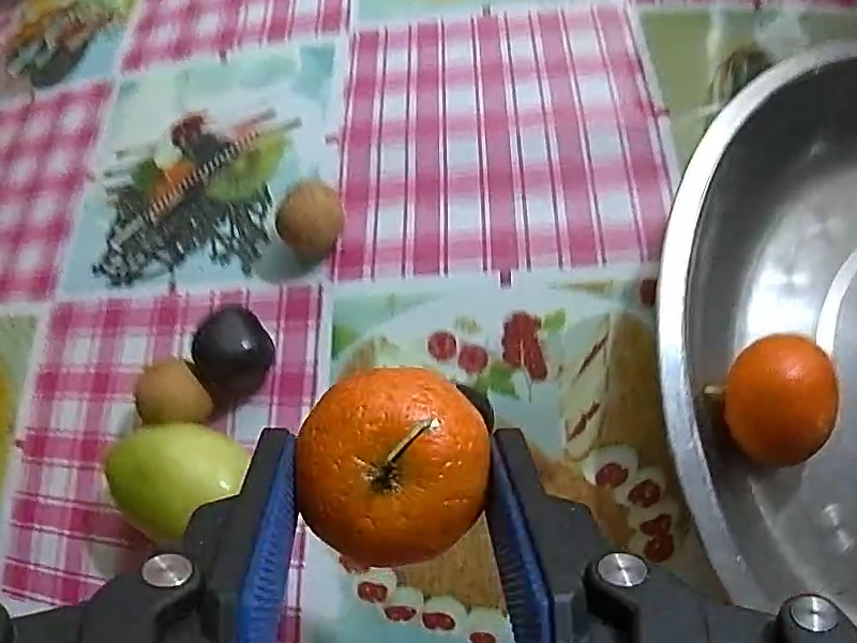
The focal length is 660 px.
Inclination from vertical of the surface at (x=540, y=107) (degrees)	90
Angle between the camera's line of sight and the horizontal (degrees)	66
